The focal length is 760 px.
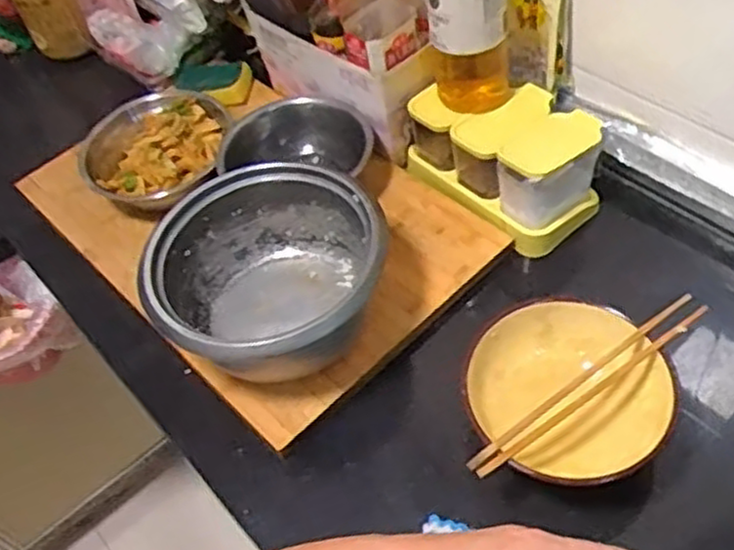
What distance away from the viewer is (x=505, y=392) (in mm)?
718

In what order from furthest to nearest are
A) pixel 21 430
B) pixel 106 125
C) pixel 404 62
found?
pixel 21 430
pixel 106 125
pixel 404 62

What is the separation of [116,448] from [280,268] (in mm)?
745

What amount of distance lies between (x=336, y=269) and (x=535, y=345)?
0.741 feet

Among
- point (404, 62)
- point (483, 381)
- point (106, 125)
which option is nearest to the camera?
point (483, 381)

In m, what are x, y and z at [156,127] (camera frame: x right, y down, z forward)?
(-0.255, -0.179, 0.916)

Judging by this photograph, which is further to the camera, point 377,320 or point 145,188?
point 145,188

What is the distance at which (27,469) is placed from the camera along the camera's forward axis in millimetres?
1373

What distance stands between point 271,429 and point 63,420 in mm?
797

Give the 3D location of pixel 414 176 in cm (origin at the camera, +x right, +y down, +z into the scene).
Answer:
(5.5, -11.6, 88.4)

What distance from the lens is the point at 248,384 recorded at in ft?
2.420

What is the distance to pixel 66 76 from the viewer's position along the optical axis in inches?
47.33

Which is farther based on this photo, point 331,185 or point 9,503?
point 9,503

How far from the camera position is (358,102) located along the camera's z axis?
0.855 meters

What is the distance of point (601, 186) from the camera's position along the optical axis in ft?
2.743

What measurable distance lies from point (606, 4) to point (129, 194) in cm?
57.9

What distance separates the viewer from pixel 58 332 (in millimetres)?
958

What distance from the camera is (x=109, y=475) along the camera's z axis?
1402 millimetres

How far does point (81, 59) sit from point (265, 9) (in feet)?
1.127

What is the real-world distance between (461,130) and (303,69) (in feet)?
0.704

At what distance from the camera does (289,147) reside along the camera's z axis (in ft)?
2.960

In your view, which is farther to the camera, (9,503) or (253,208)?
(9,503)

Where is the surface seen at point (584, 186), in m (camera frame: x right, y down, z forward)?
(0.232, -0.094, 0.807)
